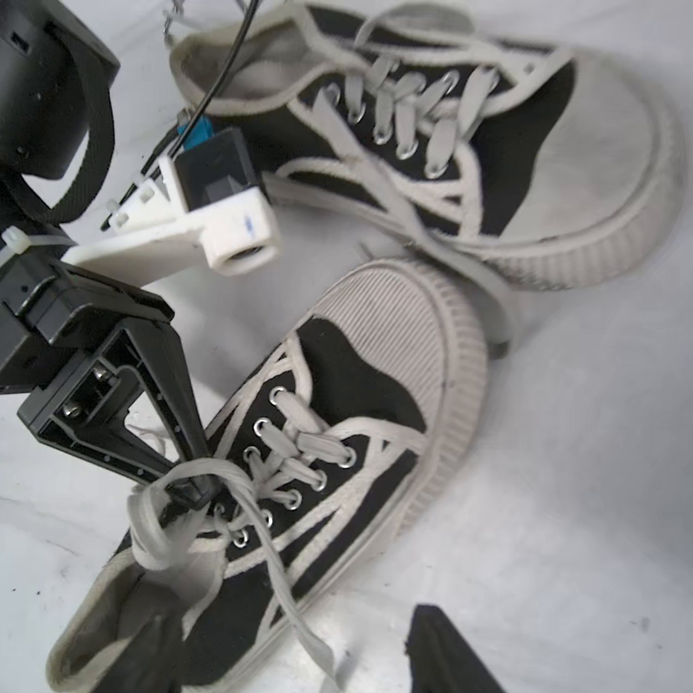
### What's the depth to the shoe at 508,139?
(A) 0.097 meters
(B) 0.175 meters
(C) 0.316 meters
(B) 0.175 meters

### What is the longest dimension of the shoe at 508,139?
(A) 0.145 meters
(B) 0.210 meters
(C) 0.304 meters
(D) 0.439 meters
(B) 0.210 meters

